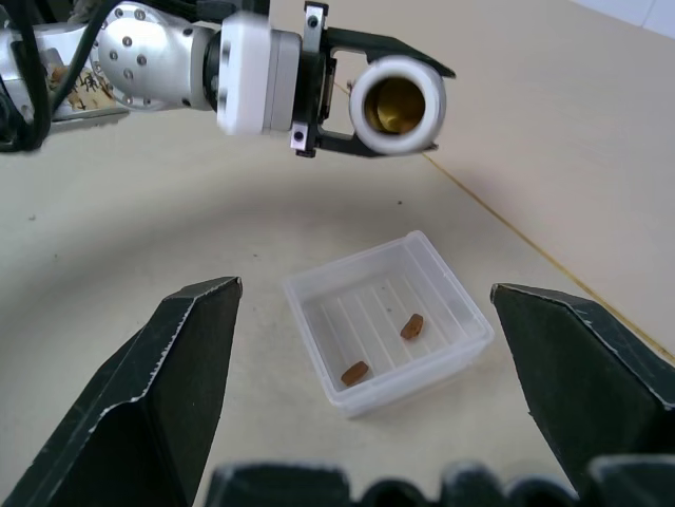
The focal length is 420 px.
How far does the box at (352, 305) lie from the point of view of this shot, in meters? Around 0.295m
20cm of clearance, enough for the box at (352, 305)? Yes
